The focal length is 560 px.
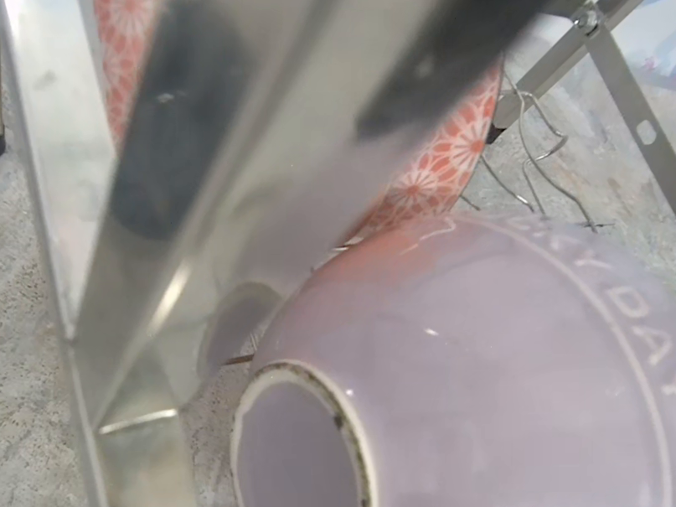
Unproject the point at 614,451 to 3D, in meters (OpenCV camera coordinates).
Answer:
(0.046, 0.033, 0.109)

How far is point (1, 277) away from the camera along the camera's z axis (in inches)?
8.11

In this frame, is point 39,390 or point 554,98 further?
point 554,98

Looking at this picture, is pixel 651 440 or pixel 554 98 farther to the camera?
pixel 554 98

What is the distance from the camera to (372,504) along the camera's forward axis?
0.347 feet

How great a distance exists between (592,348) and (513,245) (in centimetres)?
2.4

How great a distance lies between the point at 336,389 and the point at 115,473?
0.058m

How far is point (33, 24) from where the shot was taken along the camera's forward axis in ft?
0.283

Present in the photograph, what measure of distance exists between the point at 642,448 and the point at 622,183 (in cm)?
40.4

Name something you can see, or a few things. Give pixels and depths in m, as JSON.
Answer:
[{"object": "lavender bowl", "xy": [513, 460], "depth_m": 0.105}]

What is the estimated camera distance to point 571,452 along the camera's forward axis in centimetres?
10.7

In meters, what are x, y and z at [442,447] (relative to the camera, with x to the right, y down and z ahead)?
(0.018, 0.033, 0.106)

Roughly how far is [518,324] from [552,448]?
2.1 cm

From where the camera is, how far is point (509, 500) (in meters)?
0.104

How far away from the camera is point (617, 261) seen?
13.1cm

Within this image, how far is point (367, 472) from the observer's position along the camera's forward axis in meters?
0.106

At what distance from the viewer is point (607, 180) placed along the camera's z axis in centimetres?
47.2
